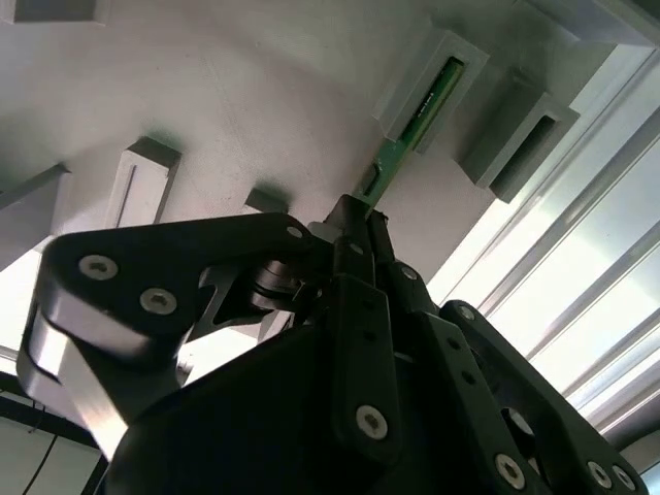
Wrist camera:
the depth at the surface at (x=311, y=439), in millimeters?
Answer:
Roughly 66 mm from the viewpoint.
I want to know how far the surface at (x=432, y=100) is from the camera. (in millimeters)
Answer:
Maybe 124 mm.
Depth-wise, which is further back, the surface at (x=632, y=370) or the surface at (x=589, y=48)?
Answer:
That would be the surface at (x=632, y=370).
